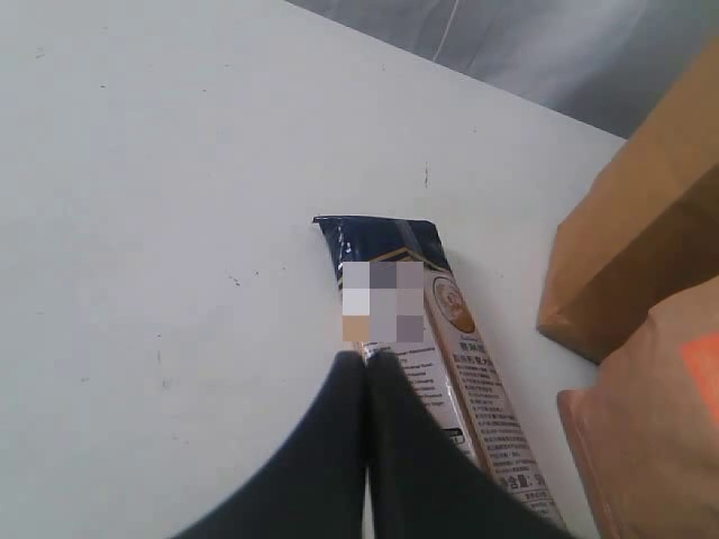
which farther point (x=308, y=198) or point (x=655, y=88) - point (x=655, y=88)
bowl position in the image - not visible
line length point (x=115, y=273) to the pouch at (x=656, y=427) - 0.303 meters
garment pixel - not visible
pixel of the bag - (x=640, y=248)
